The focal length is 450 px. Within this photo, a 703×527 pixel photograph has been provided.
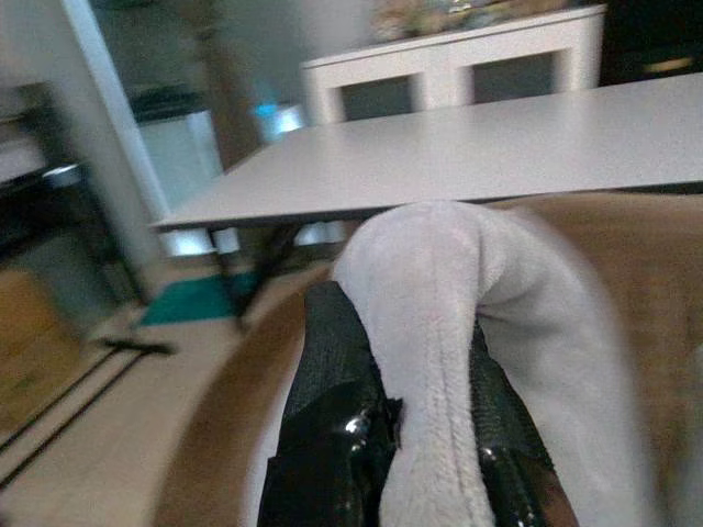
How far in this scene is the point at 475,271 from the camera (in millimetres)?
74

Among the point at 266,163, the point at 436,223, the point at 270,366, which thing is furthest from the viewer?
the point at 266,163

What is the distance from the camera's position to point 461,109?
40.22 inches

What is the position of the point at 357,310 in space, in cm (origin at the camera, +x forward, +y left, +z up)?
(7.5, -0.1, -0.9)

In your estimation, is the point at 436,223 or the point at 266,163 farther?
the point at 266,163

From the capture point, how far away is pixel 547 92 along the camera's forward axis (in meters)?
1.04

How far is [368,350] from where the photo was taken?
0.219 feet

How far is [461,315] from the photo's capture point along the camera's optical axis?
6.5 cm

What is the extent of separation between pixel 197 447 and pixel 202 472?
0.086 ft

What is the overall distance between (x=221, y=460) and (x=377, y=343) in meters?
0.39

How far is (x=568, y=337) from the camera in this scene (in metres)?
0.11

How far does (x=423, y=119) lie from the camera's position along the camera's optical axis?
1008mm

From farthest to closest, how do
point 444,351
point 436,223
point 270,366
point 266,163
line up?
1. point 266,163
2. point 270,366
3. point 436,223
4. point 444,351

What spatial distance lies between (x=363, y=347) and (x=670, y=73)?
4.059 feet

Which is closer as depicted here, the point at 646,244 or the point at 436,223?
the point at 436,223

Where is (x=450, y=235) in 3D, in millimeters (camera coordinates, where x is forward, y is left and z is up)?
(79, -18, 4)

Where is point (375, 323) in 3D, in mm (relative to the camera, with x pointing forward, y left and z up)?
(69, -4, -10)

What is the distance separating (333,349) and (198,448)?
0.41 metres

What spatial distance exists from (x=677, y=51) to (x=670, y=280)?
32.68 inches

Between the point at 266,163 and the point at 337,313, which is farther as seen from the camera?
the point at 266,163

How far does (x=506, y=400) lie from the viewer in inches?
2.43

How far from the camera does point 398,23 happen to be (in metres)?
1.23

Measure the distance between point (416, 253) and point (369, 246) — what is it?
0.01m
